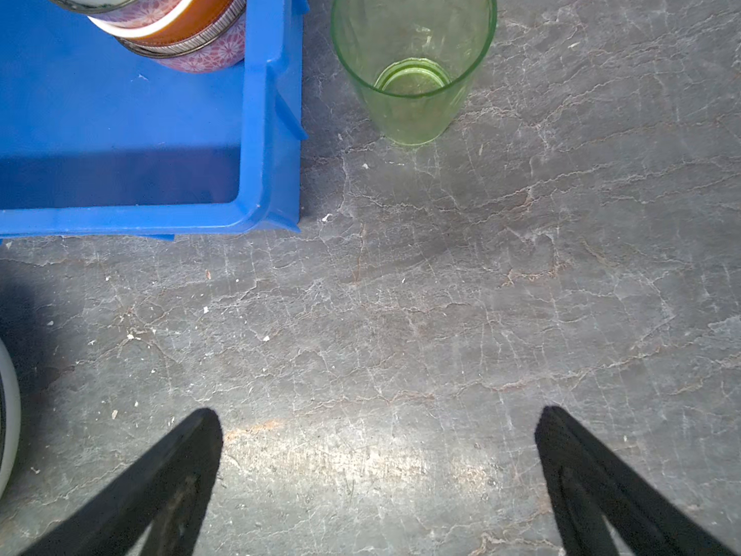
### What advance is still needed to bring the fingertips level with the blue plastic bin at (58, 136)? Roughly is fine. Say it as you would aloud.
Two hundred thirty-two millimetres.

### How far should the hand move laterally to line up with the blue plastic bin at (58, 136)? Roughly is fine. Say it as you would aloud.
Left two hundred sixty-six millimetres.

### How far ahead, along the approach direction, is the translucent green cup at (422, 81) from the gripper fingers? Roughly is fine. Say it as you would aloud.
Two hundred twenty millimetres.

### Looking at the image, is the translucent green cup at (422, 81) situated on the gripper's left or right?
Right.

### wrist view, fingers at the blue plastic bin at (58, 136), up or down?
Up.

